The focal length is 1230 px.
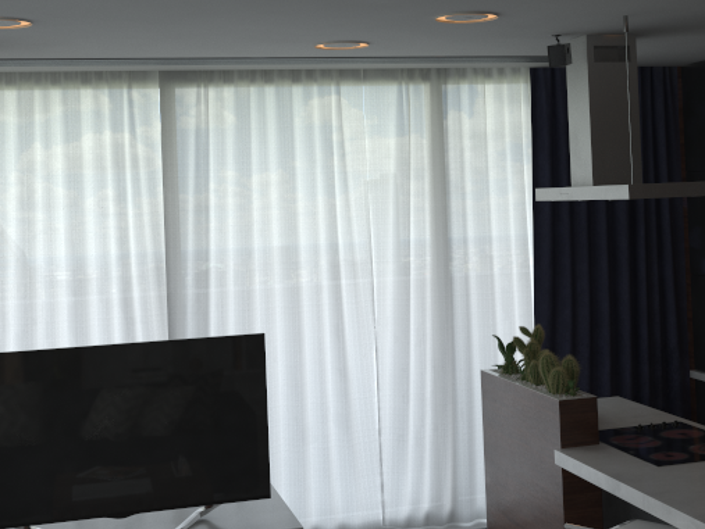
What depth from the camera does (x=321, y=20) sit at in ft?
15.6

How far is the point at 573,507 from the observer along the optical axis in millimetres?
5214

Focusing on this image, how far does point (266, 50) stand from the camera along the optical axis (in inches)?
224

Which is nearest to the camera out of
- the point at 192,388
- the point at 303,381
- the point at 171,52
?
the point at 192,388

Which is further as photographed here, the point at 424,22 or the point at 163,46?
the point at 163,46

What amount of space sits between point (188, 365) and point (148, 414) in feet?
0.83

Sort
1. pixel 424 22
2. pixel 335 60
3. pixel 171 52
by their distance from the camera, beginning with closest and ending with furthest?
1. pixel 424 22
2. pixel 171 52
3. pixel 335 60

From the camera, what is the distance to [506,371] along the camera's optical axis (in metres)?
5.98

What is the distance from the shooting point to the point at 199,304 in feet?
21.5

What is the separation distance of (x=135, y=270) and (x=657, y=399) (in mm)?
3066

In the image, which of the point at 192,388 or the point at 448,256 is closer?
the point at 192,388

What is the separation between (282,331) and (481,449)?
133 centimetres

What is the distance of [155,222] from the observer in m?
6.55

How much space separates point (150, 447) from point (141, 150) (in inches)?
74.4

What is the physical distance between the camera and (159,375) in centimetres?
524

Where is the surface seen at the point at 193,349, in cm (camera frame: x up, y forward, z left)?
(-35, 527, 66)

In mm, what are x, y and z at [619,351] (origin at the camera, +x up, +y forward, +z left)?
(-510, 7096, -1551)

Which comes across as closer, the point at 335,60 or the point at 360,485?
the point at 335,60

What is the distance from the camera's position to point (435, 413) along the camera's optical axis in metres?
6.92

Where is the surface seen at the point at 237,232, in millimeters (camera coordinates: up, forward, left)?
(175, 6630, 610)

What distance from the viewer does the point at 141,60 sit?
19.3ft

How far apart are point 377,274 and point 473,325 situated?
65cm

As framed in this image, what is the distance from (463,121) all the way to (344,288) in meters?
1.16
